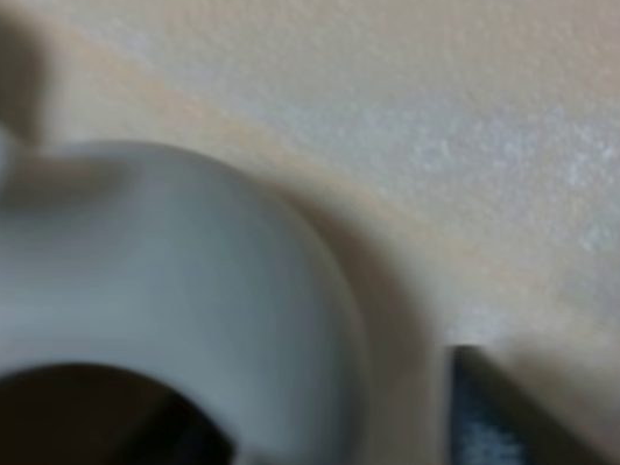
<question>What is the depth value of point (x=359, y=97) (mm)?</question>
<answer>138 mm</answer>
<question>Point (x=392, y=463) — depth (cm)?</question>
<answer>15.4 cm</answer>
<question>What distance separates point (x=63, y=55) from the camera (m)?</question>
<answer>0.147 m</answer>
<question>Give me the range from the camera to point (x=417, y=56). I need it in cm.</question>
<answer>13.5 cm</answer>
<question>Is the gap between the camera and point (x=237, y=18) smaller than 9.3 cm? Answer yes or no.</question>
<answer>no</answer>
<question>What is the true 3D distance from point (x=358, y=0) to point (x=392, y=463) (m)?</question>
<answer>0.096 m</answer>
